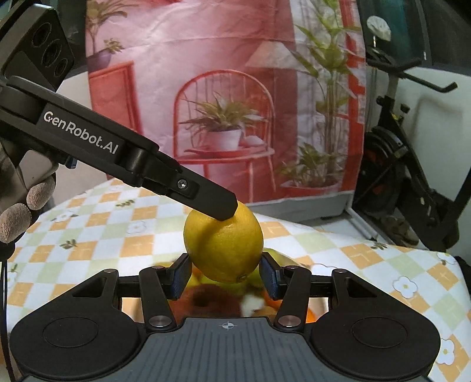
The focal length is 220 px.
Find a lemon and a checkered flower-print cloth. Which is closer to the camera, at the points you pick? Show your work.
Lemon: pixel (224, 249), depth ≈ 12.3 cm
Checkered flower-print cloth: pixel (118, 226), depth ≈ 39.7 cm
Depths: 12.3 < 39.7
Answer: lemon
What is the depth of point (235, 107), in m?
0.816
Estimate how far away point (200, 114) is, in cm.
80.9
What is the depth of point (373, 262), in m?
0.262
